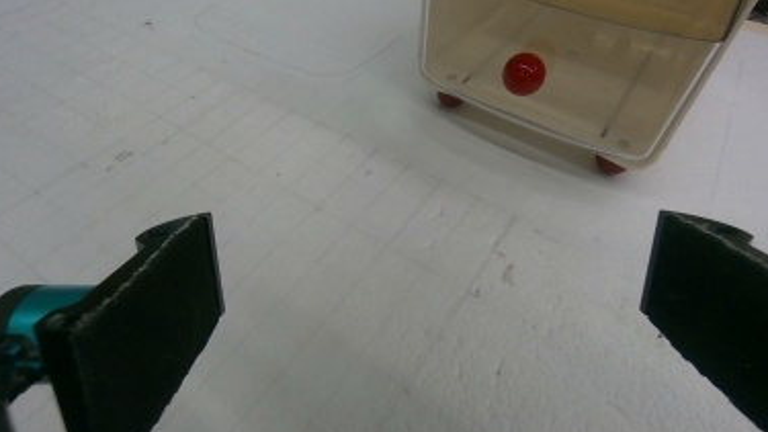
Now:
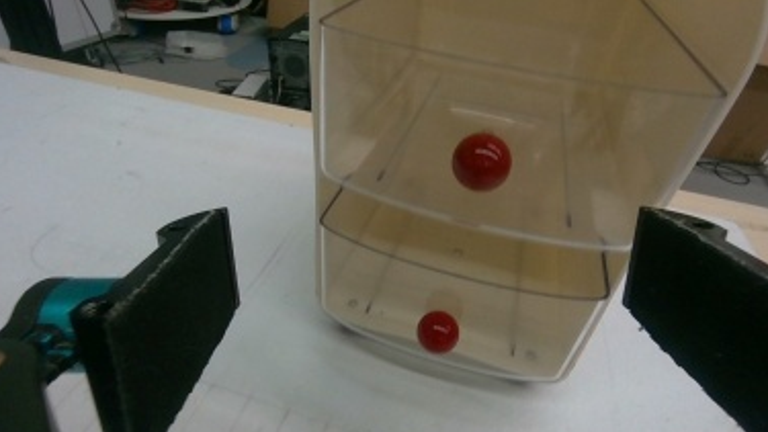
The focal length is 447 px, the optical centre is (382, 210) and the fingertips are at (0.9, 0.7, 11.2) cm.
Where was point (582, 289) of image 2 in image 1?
[699, 28]
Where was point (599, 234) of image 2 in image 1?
out of view
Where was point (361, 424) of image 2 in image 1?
[438, 172]
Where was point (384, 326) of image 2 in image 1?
[477, 95]
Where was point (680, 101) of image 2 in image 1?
out of view
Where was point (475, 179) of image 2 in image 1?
out of view
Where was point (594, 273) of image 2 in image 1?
[726, 2]
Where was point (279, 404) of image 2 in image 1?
[370, 144]
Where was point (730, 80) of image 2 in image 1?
out of view
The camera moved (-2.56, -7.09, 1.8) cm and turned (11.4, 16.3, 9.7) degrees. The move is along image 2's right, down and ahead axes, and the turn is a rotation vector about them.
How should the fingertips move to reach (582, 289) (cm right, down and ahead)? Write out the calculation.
Match in image 1: (699, 28)
Lens distortion: small
Without the rotation = (699, 28) rotated by (-11.4, -16.3, -9.7) degrees = (504, 110)
Parallax in y = 110 − 289 = -179 px
Pixels from centre = 110 − 210 = -100 px
Depth = (focal length × move down − pixels from centre × move ahead) / parallax = (447 × (-7.09) − (-100) × 1.8) / (-179) = (-3169.23 − (-180)) / (-179) = -2989.23 / (-179) = 16.7 cm
Right of the camera = (x − centre x) × depth / focal length = (582 − 382) × 16.7 / 447 = 7.5 cm
Down from the camera = (y − centre y) × depth / focal length = (289 − 210) × 16.7 / 447 = 3.0 cm
Offset = (right, down, depth) − fingertips = (7.5, 3.0, 16.7) − (0.9, 0.7, 11.2) = (6.6, 2.3, 5.5) cm
Is that point where the fingertips would close? no
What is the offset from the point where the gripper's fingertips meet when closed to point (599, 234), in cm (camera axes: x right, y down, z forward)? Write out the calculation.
Match in image 1: out of view, so can't triangulate
Depth by eye ≈ 15.5 cm
Right of the camera = (x − centre x) × depth / focal length = (599 − 382) × 15.5 / 447 = 7.5 cm
Down from the camera = (y − centre y) × depth / focal length = (234 − 210) × 15.5 / 447 = 0.8 cm
Offset = (right, down, depth) − fingertips = (7.5, 0.8, 15.5) − (0.9, 0.7, 11.2) = (6.6, 0.1, 4.3) cm
Is that point where the fingertips would close? no
